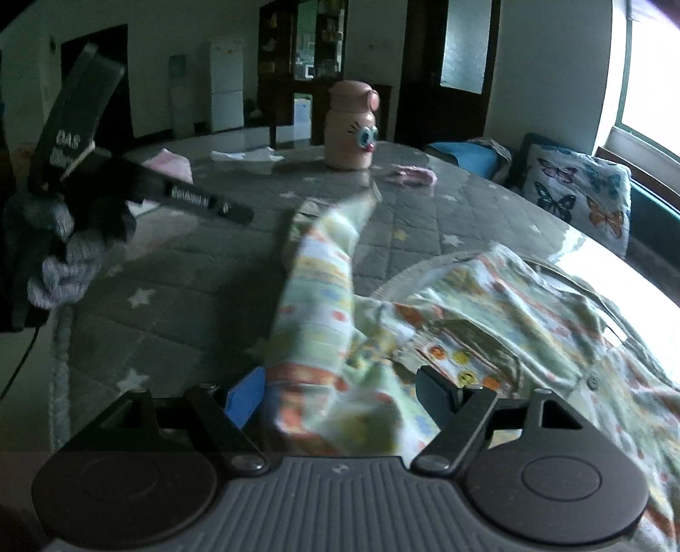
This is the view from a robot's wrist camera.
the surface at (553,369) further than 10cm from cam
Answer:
yes
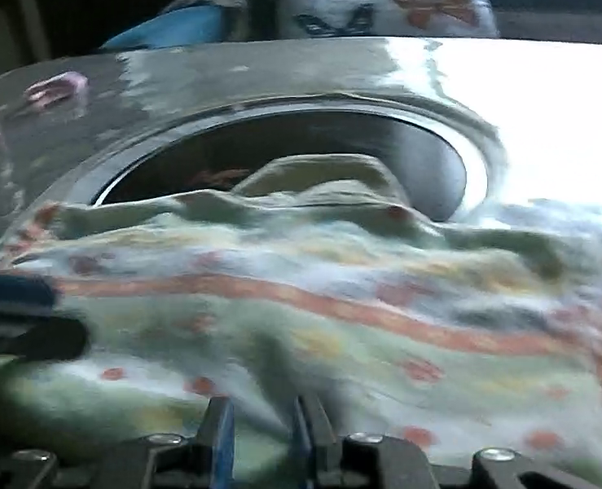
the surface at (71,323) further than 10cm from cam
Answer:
yes
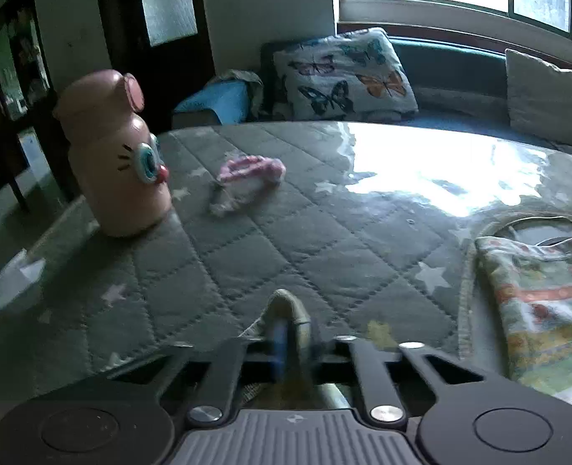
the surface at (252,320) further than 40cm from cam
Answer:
no
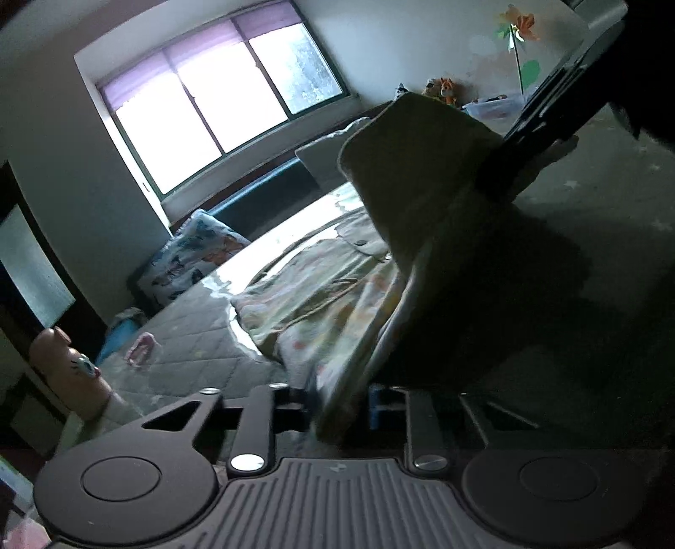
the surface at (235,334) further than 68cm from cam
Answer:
no
